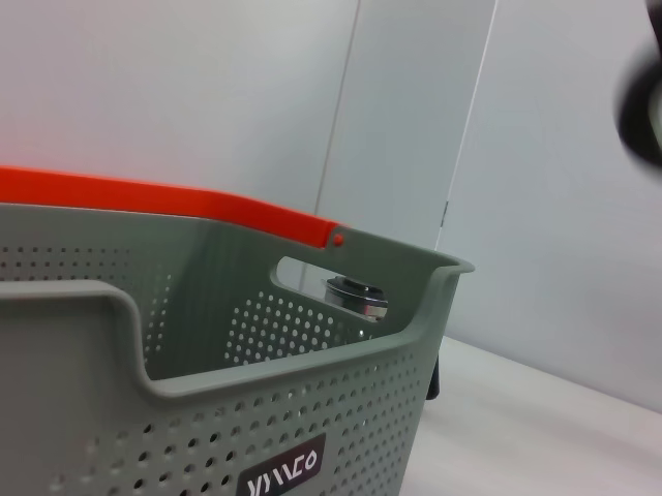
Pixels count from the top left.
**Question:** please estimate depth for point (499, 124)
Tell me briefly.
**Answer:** The camera is 96.7 cm from point (499, 124).

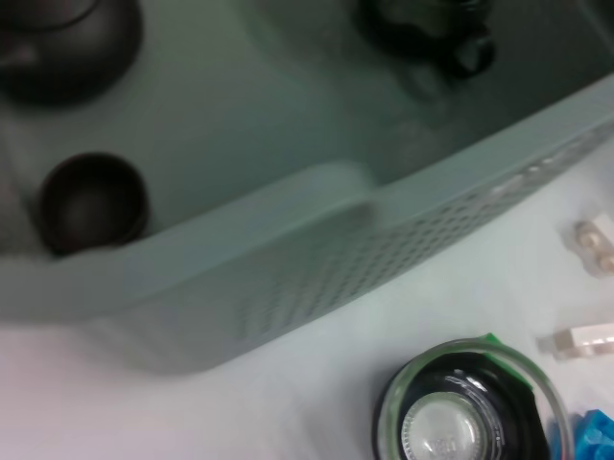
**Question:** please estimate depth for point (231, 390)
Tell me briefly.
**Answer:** The camera is 27.2 cm from point (231, 390).

